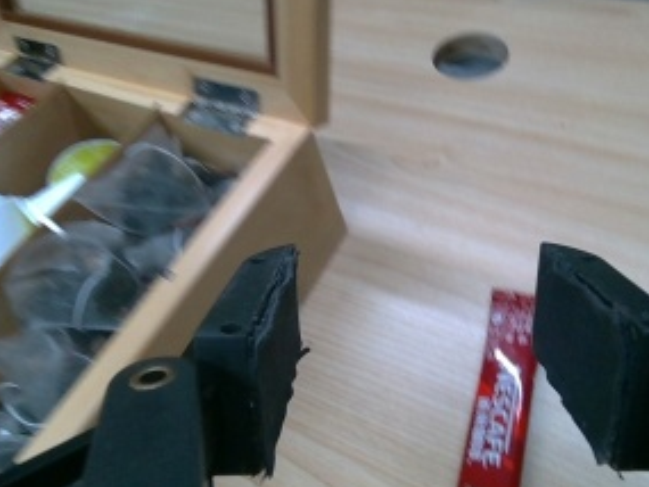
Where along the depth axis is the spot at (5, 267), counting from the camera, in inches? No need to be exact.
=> Roughly 8 in
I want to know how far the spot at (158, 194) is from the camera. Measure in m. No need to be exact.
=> Roughly 0.21 m
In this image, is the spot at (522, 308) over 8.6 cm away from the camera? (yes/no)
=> Yes
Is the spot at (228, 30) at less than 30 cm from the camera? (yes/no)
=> Yes
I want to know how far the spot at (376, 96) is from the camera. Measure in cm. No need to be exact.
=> Roughly 32 cm
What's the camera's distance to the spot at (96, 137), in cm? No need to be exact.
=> Roughly 29 cm
